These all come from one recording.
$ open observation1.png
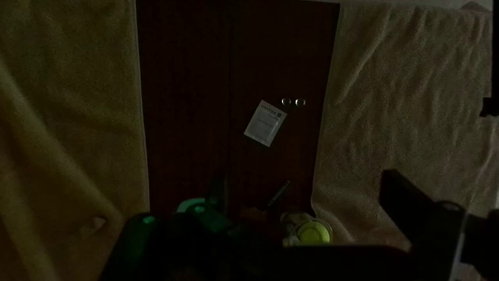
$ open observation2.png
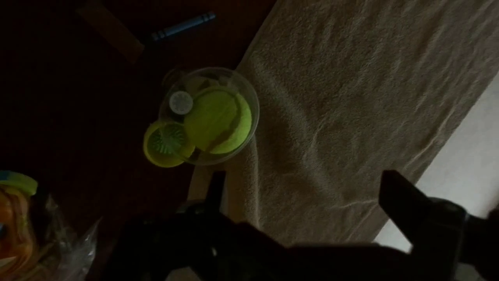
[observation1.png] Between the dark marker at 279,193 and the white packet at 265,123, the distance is 6.4 inches.
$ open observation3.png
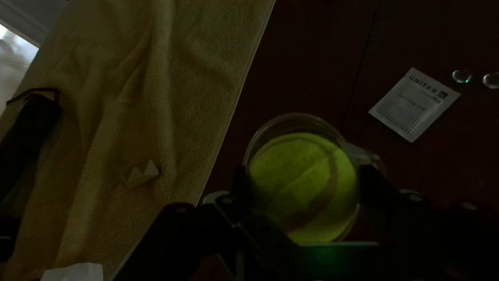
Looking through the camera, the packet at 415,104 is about 13.6 inches away.
